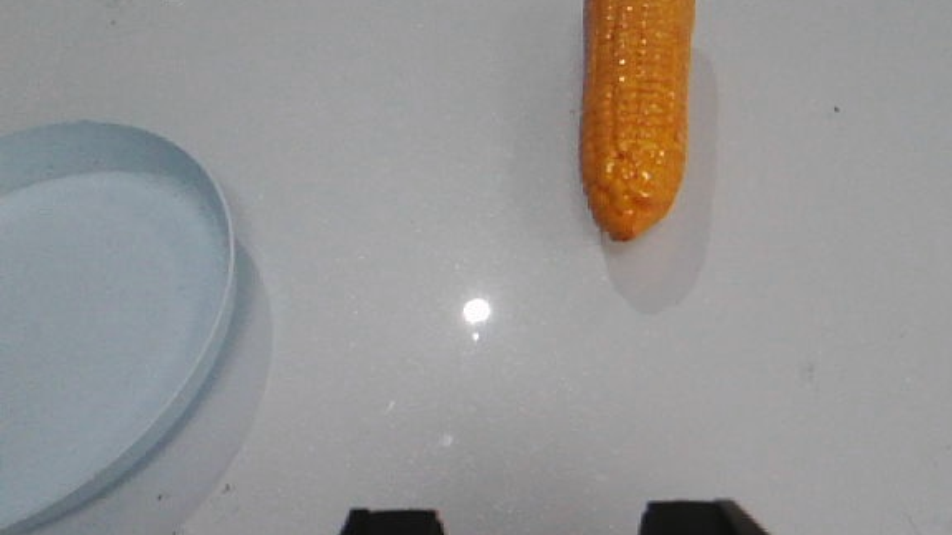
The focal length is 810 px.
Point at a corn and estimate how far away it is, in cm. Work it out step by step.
Location: (638, 7)
Edges: (583, 101), (686, 104)
Size in pixels = sqrt((686 - 583)**2 + (104 - 101)**2) = 103 px
Real size ~ 3.7 cm
Distance from the camera = focal length * real size / size in pixels = 810 * 3.7 / 103 = 29.1 cm
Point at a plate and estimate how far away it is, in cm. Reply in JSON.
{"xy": [116, 231], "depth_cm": 34.2}
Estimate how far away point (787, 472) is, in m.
0.260
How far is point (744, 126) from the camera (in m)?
0.331
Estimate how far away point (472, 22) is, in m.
0.382
